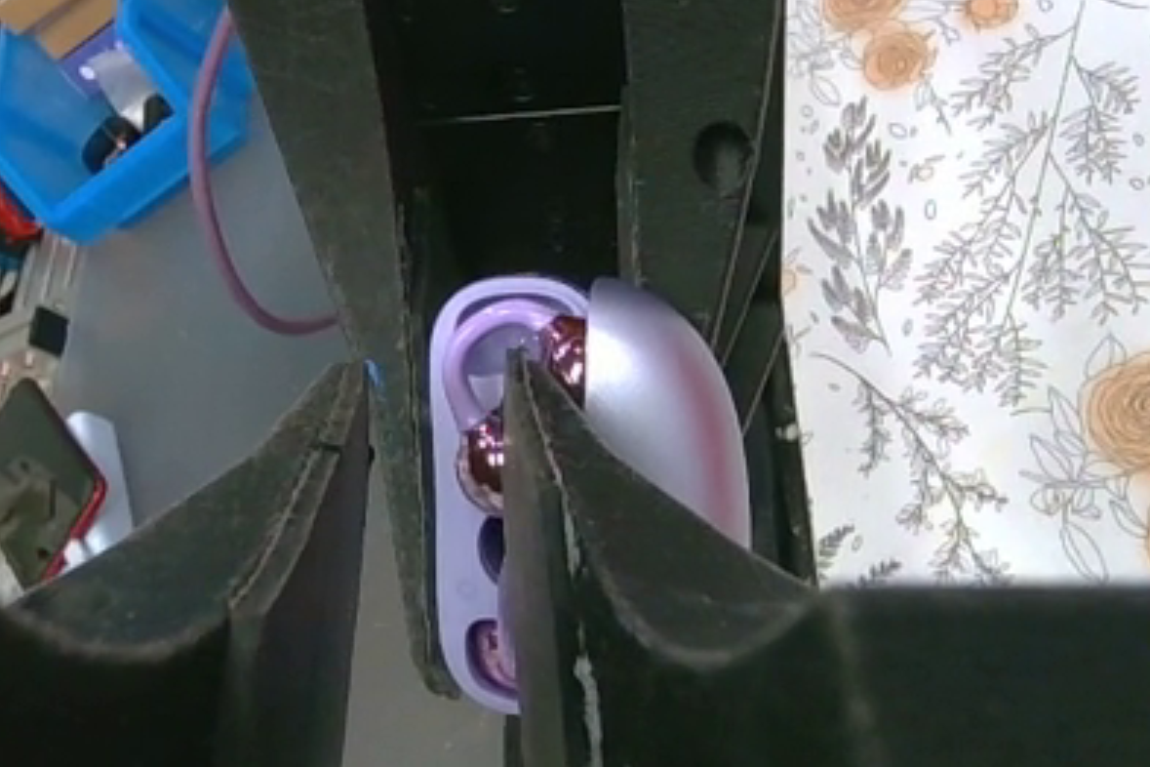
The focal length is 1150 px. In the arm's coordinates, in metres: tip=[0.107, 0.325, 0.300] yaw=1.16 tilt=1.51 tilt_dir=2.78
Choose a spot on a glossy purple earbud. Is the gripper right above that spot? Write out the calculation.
Glossy purple earbud: pixel (484, 464)
Going straight down, the gripper lands at: (1041, 751)
Offset right in the picture ≈ -0.006 m
Offset up in the picture ≈ -0.003 m
Picture right, in the arm's axes = (cos(yaw), sin(yaw)) = (cos(1.16), sin(1.16)) = (0.399, 0.917)
Picture up, in the arm's axes = (-sin(yaw), cos(yaw)) = (-0.917, 0.399)
Move = offset right × picture right + offset up × picture up = -0.006 × (0.399, 0.917) + (-0.003) × (-0.917, 0.399) = (0.000, -0.007) m
Target = tip + move = (0.107, 0.325) + (0.000, -0.007) = (0.107, 0.318) m
Length of the move = √(0.000² + (-0.007)²) = 0.007 m
Lined up (within 0.02 m)? 0.007 < 0.02, so yes
